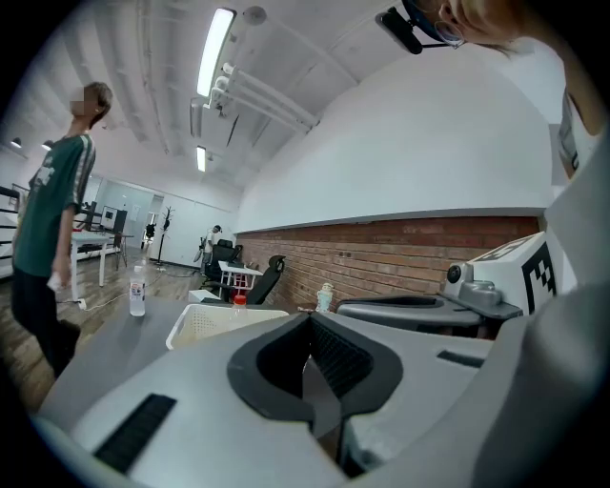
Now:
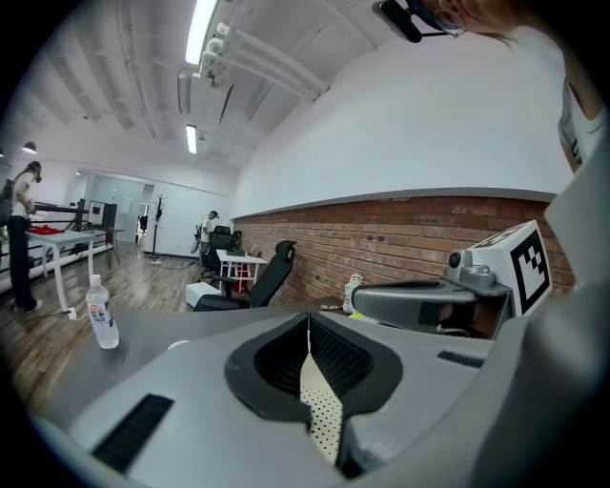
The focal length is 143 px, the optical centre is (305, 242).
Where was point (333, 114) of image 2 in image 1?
[319, 148]
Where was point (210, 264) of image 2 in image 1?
[212, 274]
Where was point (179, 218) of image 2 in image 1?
[185, 230]
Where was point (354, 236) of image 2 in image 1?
[329, 253]
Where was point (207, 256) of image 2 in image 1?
[209, 267]
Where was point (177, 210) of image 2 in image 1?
[184, 222]
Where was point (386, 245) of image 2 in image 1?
[352, 260]
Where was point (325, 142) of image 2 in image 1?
[311, 173]
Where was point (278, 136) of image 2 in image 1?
[278, 162]
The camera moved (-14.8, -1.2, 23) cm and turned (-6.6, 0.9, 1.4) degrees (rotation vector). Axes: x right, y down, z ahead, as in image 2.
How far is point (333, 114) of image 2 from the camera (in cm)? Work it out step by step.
In image 1: (319, 148)
Lens distortion: too large to triangulate
Depth by eye ≈ 103.7 cm
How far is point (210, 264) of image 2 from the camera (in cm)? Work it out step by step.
In image 1: (212, 274)
Lens distortion: too large to triangulate
Depth by eye ≈ 236.8 cm
